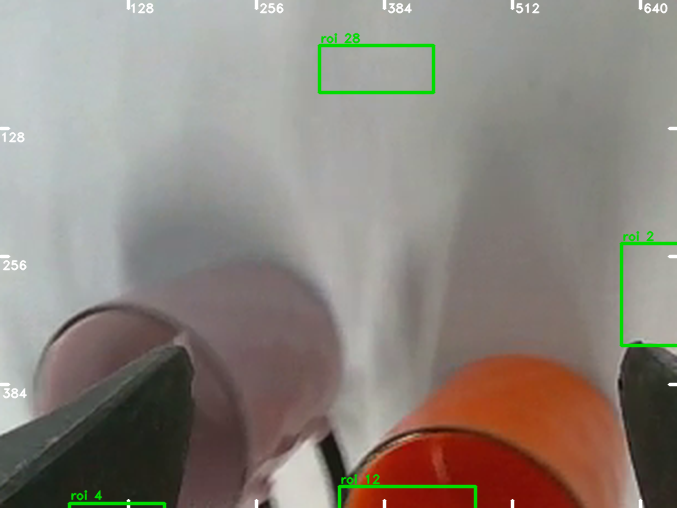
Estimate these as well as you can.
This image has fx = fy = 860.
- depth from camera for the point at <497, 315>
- 33.3 cm
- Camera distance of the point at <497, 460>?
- 33.6 cm
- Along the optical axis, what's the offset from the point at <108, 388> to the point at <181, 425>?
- 2.0 cm
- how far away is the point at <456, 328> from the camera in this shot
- 34.1 cm
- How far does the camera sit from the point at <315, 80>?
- 34.4 cm
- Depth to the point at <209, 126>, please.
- 36.8 cm
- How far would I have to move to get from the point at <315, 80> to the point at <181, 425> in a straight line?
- 22.2 cm
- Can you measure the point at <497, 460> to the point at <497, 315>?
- 5.8 cm
